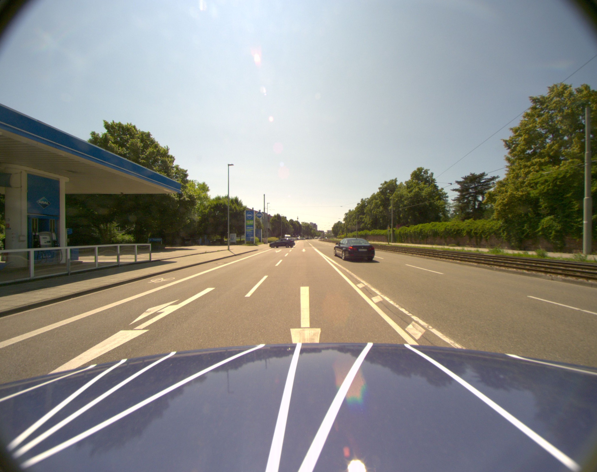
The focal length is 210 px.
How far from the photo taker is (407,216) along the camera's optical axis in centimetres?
5016

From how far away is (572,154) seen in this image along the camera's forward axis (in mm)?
17272

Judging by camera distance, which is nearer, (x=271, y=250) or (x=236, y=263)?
(x=236, y=263)

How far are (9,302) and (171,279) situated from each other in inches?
158

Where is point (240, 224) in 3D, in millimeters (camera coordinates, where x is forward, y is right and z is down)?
(45675, -12950, -2927)

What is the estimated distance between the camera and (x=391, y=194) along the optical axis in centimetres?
5553

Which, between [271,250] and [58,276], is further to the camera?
[271,250]

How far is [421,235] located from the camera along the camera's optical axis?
35.7 m

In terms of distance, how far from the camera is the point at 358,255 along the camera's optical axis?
12.2 meters

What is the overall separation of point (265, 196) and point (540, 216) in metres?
40.6

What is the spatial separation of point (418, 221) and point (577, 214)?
3028cm

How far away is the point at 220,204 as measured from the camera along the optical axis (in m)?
44.5

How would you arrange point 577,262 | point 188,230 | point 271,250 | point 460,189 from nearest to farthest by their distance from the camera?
1. point 577,262
2. point 271,250
3. point 188,230
4. point 460,189

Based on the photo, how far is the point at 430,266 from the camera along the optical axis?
34.8 ft

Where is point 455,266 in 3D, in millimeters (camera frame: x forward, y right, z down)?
(10820, 8068, 1425)

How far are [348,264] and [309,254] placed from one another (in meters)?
7.37

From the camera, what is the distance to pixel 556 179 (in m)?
16.7

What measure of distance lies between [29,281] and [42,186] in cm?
632

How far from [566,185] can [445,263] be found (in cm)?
1459

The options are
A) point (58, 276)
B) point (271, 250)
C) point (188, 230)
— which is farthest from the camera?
point (188, 230)

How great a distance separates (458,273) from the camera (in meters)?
8.70

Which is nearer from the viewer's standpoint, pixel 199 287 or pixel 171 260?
pixel 199 287

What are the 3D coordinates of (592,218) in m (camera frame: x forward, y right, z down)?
(14.99, 20.90, -1.45)
